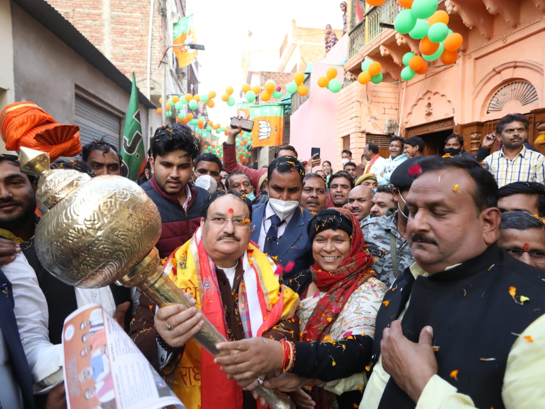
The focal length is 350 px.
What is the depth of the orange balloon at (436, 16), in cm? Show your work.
Edges: (427, 19), (449, 19)
Physical size ≈ 38.3 cm
Size in pixels = 449 − 427 = 22 px
Distance = focal length × physical size ÷ size in pixels = 350 × 38.3 ÷ 22 = 609.3 cm
